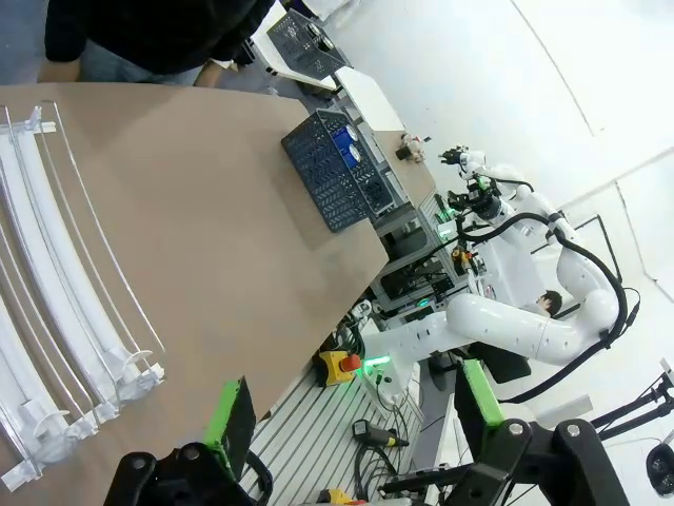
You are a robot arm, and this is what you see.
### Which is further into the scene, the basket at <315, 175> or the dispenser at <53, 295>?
basket

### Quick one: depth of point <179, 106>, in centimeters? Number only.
64.0

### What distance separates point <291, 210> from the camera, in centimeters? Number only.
84.0

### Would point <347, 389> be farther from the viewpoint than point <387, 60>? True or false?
false

